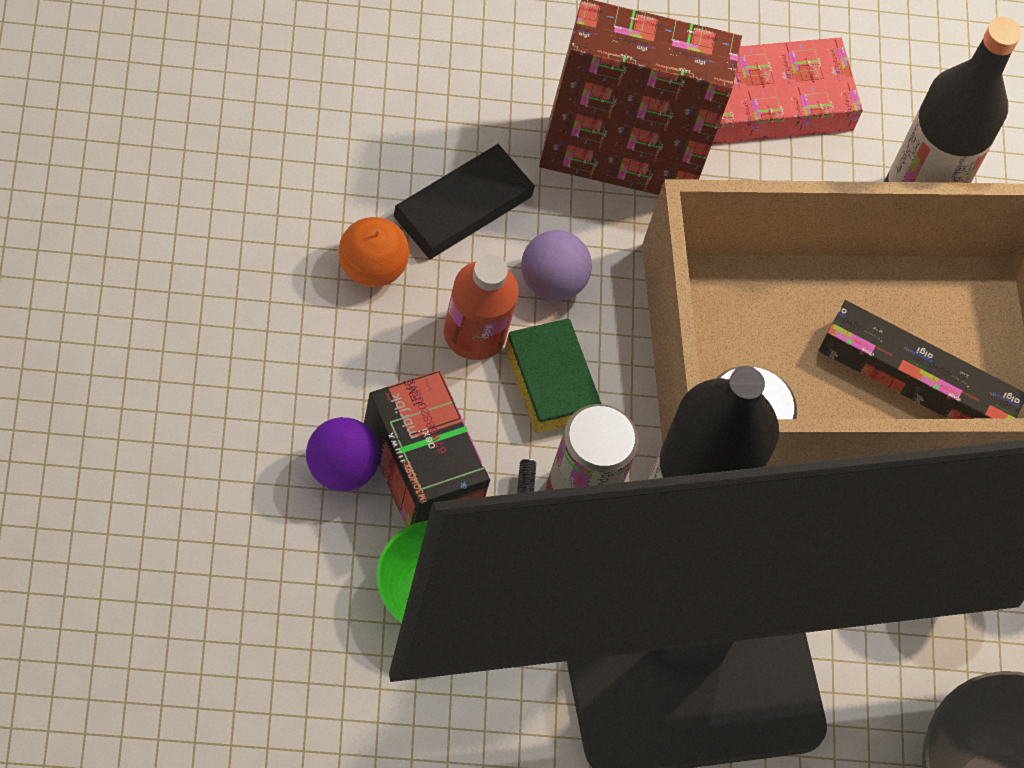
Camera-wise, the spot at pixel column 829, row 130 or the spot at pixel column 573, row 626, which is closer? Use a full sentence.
The spot at pixel column 829, row 130 and the spot at pixel column 573, row 626 differ in depth, and the closer of them is the spot at pixel column 573, row 626.

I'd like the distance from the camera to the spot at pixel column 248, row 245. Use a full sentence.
By my estimate, the spot at pixel column 248, row 245 is 2.56 m from the camera.

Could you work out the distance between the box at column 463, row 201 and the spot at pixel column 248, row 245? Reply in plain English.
Straight-line distance, the box at column 463, row 201 to the spot at pixel column 248, row 245: 0.21 m.

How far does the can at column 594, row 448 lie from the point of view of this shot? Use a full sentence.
Seen from the camera, the can at column 594, row 448 lies at a depth of 2.37 m.

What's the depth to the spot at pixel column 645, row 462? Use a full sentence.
The spot at pixel column 645, row 462 appears at a camera distance of 2.51 m.

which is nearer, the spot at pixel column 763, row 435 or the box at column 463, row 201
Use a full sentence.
Of the two, the spot at pixel column 763, row 435 and the box at column 463, row 201, the one nearest the camera is the spot at pixel column 763, row 435.

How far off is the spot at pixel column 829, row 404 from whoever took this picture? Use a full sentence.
The depth of the spot at pixel column 829, row 404 is 2.56 m.

